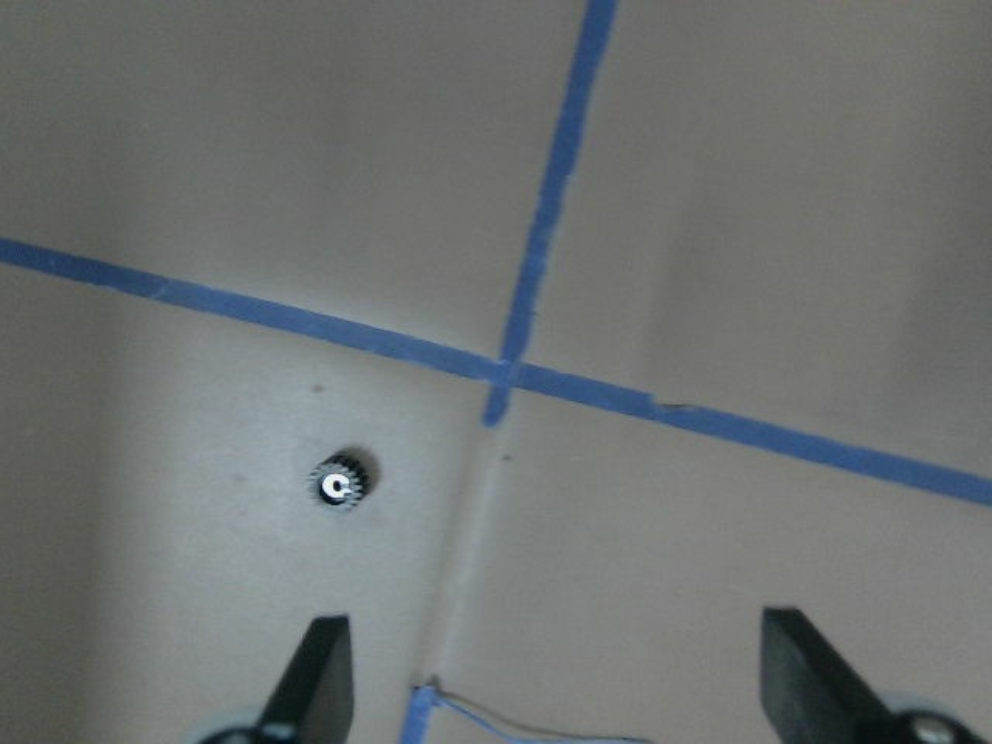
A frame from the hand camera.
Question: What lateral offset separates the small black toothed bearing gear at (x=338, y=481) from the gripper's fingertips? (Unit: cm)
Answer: left: 7.6cm

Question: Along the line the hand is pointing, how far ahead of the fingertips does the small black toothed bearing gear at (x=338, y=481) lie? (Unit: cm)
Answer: ~12.7cm

